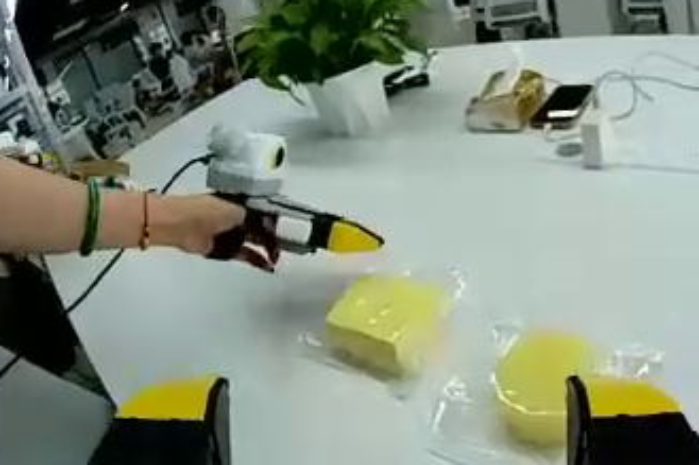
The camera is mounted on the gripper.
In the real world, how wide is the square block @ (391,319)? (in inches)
4.2 in
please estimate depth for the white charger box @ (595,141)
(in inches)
20.3 in
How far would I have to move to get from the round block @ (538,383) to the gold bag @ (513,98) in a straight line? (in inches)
19.2 in
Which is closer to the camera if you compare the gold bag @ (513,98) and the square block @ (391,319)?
the square block
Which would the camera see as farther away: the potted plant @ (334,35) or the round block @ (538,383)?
the potted plant
